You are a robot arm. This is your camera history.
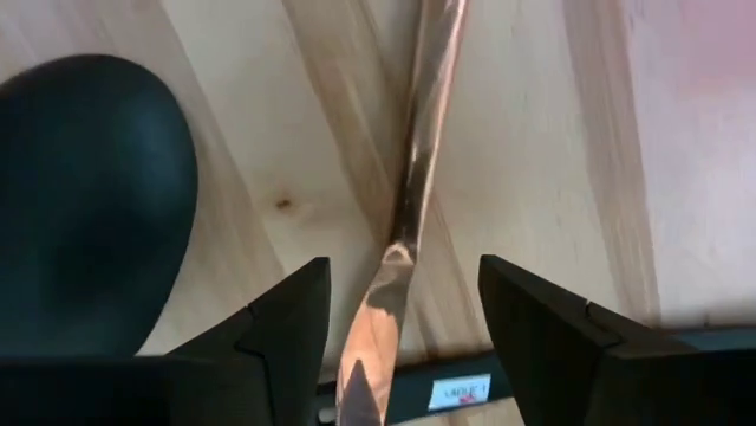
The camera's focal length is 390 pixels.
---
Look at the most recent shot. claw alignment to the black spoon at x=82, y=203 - 8.6 cm left, then 2.3 cm up
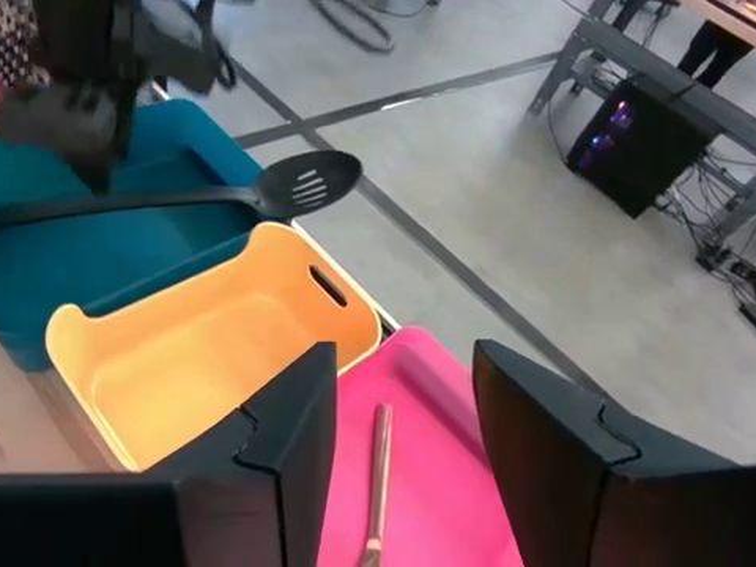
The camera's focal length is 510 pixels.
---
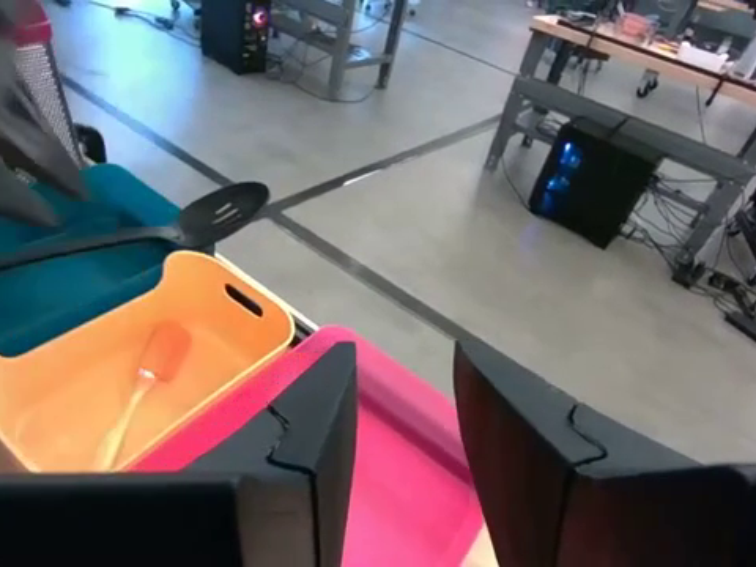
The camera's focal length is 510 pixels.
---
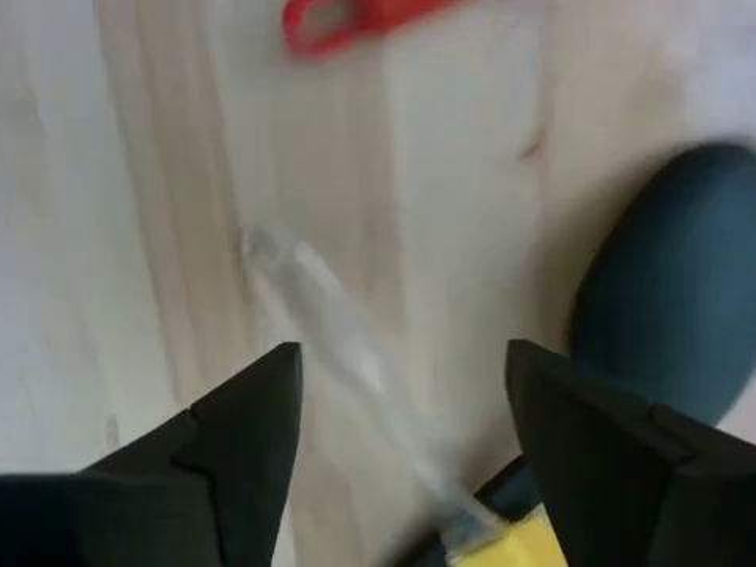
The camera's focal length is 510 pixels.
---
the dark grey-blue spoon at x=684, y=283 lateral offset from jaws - 7.5 cm right
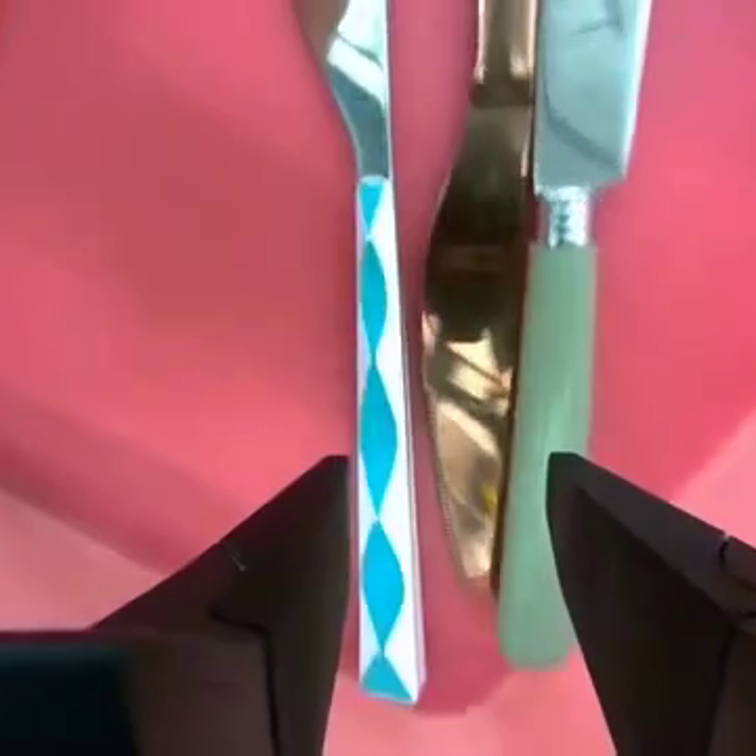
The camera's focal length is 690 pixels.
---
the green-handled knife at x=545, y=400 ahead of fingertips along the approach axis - 2.9 cm
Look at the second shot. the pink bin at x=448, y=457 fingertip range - 34.6 cm
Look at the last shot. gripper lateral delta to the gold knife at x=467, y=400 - 0.3 cm right
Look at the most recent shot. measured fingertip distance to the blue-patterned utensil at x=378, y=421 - 3.5 cm
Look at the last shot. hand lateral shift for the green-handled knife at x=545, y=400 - 1.8 cm right
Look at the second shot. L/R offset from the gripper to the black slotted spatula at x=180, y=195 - 16.7 cm left
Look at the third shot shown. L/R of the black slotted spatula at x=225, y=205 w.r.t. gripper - left
